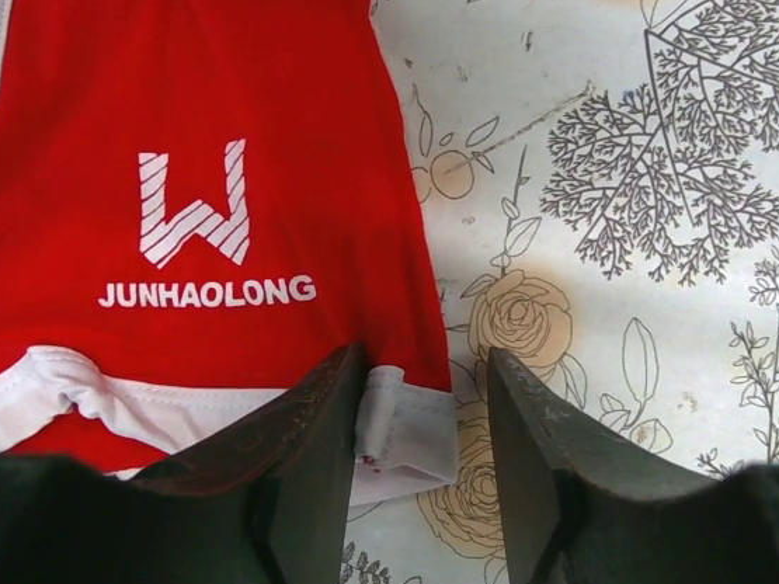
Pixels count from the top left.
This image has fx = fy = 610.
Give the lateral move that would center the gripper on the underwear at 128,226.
3.0 in left to line up with the underwear at 128,226.
